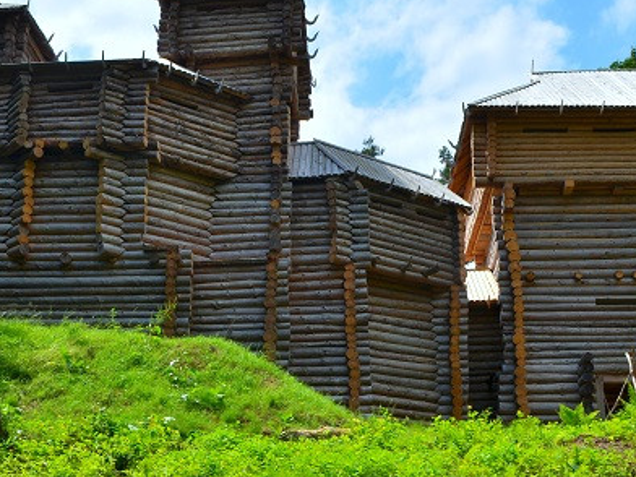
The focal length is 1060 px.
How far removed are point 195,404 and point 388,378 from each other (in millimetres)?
10198

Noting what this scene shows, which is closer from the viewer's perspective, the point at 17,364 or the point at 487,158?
the point at 17,364

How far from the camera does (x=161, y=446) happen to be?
42.9 feet

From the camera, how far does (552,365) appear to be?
24.7m

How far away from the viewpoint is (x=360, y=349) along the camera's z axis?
2431cm

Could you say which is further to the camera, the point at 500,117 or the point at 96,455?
the point at 500,117

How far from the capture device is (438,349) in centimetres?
2633

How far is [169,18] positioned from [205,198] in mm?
6567

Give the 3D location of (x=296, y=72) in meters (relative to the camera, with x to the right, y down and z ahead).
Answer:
(-0.61, -4.57, 29.28)

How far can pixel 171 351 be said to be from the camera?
1766 cm

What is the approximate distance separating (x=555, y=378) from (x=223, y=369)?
1025 cm

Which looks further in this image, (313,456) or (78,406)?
(78,406)

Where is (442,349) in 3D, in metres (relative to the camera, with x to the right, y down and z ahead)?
(3.03, 2.73, 26.34)

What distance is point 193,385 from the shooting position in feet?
53.6

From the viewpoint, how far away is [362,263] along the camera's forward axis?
81.9ft

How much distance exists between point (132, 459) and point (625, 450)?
562cm

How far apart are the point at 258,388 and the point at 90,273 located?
7.15 metres

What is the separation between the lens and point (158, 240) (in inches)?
929

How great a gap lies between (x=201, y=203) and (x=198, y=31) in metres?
6.23

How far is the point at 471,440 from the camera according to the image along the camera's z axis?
12.7m

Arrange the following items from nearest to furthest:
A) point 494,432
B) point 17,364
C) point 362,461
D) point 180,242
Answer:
point 362,461 → point 494,432 → point 17,364 → point 180,242

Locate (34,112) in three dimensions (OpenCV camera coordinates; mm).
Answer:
(-6448, -2867, 23939)

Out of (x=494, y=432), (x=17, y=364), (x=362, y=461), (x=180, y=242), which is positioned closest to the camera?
(x=362, y=461)
